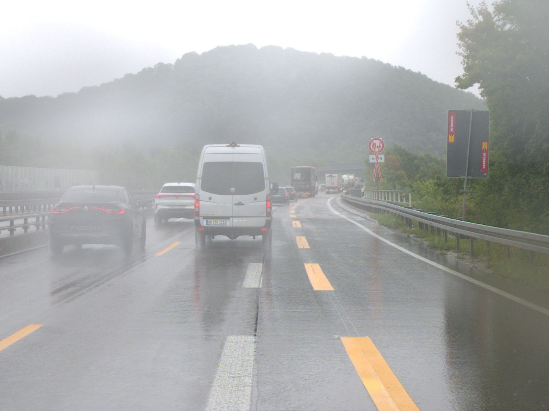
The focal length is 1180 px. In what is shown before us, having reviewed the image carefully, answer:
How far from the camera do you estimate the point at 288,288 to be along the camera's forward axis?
2863 cm

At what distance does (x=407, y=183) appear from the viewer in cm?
5392

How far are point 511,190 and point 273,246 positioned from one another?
16094 millimetres

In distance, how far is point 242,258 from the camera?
28.9m

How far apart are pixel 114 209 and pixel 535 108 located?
16.3 meters

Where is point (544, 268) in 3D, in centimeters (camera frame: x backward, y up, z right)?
(-1994, -107, 458)

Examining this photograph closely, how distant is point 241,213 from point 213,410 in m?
20.5

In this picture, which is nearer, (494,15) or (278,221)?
(278,221)

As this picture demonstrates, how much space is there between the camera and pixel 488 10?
40.4 m

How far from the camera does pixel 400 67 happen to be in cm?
5366

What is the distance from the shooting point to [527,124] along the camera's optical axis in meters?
38.5

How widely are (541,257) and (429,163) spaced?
33.1 m

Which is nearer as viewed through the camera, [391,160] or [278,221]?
[278,221]

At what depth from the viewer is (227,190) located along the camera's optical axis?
29240 millimetres

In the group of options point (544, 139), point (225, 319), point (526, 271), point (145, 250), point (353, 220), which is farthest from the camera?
point (353, 220)

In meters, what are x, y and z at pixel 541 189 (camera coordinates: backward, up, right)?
(-36.01, 0.50, 8.18)

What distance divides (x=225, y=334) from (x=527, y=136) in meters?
15.5

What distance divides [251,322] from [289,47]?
27.0 meters

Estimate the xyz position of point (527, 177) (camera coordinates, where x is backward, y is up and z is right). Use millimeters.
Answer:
(-39070, 916, 8400)

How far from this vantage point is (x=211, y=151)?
28852 millimetres

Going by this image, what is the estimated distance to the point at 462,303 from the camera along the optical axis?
175ft

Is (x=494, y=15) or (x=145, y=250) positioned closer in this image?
(x=145, y=250)

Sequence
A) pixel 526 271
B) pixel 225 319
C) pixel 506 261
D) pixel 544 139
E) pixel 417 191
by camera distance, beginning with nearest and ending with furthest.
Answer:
pixel 526 271
pixel 506 261
pixel 225 319
pixel 544 139
pixel 417 191
